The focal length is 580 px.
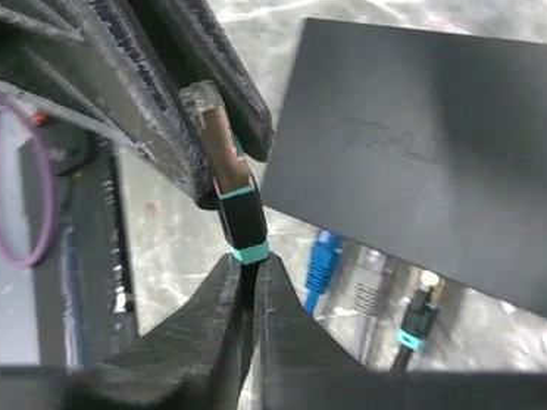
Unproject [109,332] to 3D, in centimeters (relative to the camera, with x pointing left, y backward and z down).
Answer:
(12.0, -42.4, 9.4)

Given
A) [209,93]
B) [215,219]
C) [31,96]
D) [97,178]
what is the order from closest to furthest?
[209,93] < [31,96] < [215,219] < [97,178]

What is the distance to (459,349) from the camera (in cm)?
25.9

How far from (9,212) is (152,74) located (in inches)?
18.67

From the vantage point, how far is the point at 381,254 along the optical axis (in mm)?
268

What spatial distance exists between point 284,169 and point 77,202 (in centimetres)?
23.1

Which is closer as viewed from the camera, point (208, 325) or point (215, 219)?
point (208, 325)

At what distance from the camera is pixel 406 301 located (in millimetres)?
277

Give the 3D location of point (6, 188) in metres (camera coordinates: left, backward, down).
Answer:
(0.249, -0.536, -0.015)

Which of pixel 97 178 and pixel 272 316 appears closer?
pixel 272 316

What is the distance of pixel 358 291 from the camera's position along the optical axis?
27.8cm

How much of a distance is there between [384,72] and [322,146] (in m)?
0.05

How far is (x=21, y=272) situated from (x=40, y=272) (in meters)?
0.03

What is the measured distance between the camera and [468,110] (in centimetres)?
23.5

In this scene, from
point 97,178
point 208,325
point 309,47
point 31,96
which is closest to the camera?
point 208,325

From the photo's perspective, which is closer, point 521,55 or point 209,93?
point 209,93

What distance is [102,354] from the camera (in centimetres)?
42.9

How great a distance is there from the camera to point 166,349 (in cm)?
8.5

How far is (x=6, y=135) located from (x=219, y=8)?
283 millimetres

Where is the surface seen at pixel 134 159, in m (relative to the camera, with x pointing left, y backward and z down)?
(0.101, -0.422, -0.033)

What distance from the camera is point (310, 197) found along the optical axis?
285mm

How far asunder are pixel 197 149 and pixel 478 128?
6.00 inches

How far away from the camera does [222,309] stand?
103 millimetres
